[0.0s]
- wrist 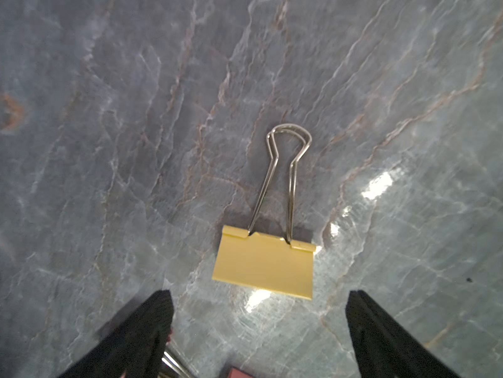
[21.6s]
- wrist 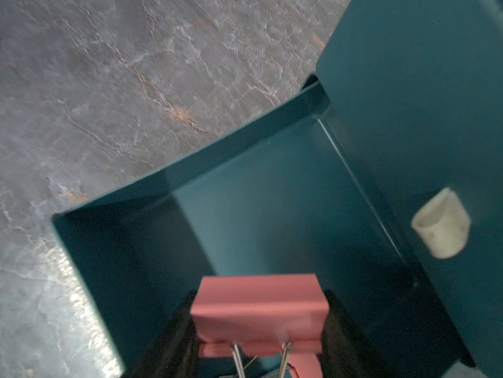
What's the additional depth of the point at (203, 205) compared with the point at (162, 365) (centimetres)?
The gap is 11.8 cm.
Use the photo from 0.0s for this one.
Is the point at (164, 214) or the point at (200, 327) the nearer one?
The point at (164, 214) is the nearer one.
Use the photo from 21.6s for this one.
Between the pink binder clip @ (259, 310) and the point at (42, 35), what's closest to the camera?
Looks like the pink binder clip @ (259, 310).
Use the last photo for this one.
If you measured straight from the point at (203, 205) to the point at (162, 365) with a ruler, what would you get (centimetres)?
They're about 12.4 cm apart.
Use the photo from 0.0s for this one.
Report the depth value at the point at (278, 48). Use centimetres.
About 9.3 cm.
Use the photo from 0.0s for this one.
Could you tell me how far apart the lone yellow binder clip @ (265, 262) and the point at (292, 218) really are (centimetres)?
About 2.6 cm apart.
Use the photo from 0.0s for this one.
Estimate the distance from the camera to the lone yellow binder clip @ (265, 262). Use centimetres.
About 10.9 cm from the camera.
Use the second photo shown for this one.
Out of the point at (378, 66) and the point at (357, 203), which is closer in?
It looks like the point at (378, 66) is nearer.
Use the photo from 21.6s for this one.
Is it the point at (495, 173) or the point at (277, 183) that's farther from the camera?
It would be the point at (277, 183).
